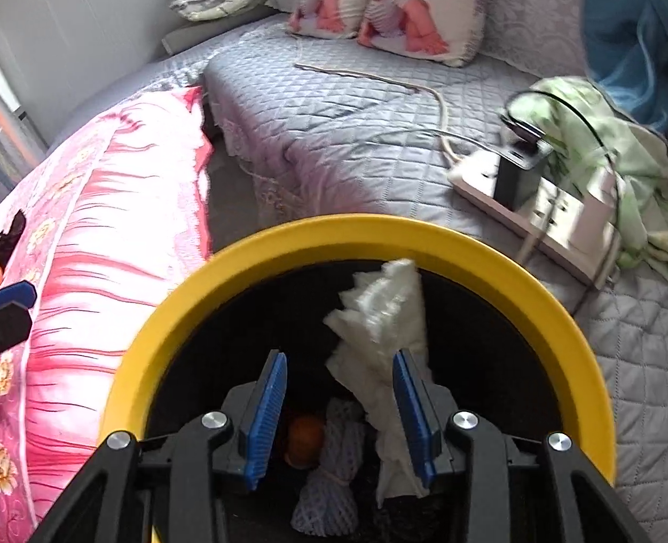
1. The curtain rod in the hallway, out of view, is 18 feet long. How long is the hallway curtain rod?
18 feet
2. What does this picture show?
A two-fingered gripper with blue pads is held over a dark, yellow-rimmed container holding a crumpled white item and a few other things, with pink fabric, a quilted grey cover and a power strip around it.
3. Please tell me the depth of the spot at x=72, y=384 as seen from the camera. Measure in cm. Roughly is fine. Digits only.
16
4. How far is the yellow-rimmed bin at x=571, y=333 from me, looking through this camera in cm? Roughly is fine. Digits only.
13
5. Tell me how far into the scene the spot at x=330, y=84 sits, measured from the camera. Measure in cm. Roughly is fine. Digits only.
58
6. From this vantage point, how far off is the spot at x=564, y=427 in cm? Roughly is fine. Digits only.
12
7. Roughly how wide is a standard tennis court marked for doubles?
A doubles tennis court is about 11 metres (36 feet) wide.
